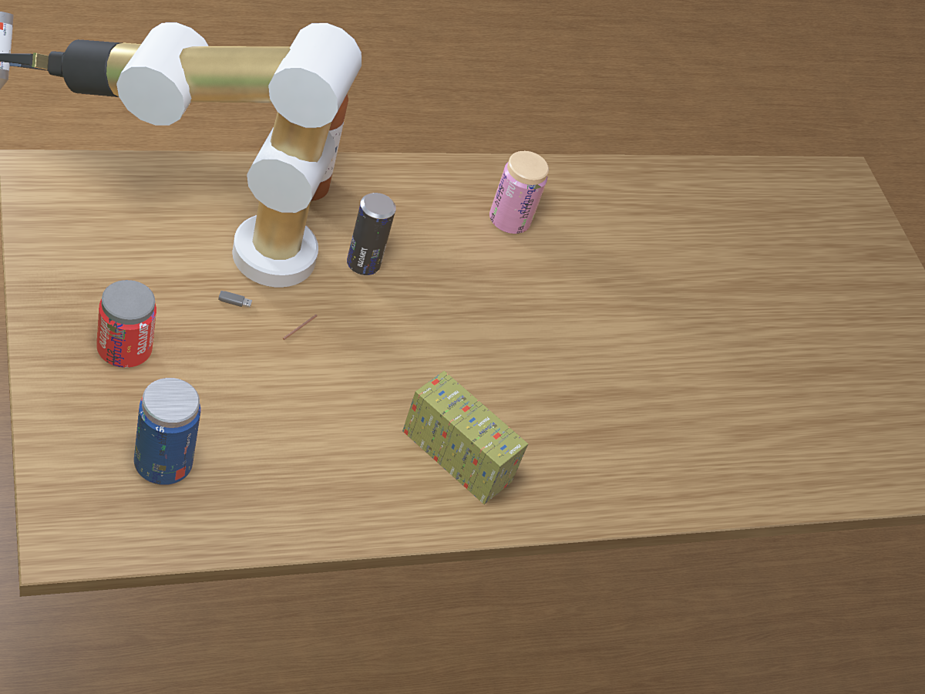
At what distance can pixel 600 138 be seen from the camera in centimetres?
400.3

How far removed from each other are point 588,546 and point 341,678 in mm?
908

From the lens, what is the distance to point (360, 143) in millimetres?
3779

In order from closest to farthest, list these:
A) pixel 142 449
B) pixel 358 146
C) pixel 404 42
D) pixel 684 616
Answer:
pixel 142 449
pixel 684 616
pixel 358 146
pixel 404 42

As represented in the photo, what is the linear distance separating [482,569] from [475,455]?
106.4 centimetres

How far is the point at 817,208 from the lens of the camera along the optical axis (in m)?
2.643

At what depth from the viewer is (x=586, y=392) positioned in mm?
2245

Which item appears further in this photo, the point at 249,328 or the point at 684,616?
the point at 684,616

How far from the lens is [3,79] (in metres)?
2.133

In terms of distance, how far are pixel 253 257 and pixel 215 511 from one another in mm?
431

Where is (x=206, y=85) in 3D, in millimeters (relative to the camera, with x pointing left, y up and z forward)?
(342, 350, 1997)

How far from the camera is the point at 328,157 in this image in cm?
213.6

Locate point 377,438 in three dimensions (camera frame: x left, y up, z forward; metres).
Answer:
(0.120, -0.128, 2.103)

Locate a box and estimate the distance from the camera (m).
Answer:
(464, 436), 2.024 m

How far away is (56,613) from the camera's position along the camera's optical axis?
2774 millimetres

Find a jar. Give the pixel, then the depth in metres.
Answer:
(126, 324), 2.010 metres

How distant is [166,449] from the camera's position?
1.908 m

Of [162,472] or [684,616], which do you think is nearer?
[162,472]

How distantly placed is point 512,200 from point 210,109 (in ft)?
5.189
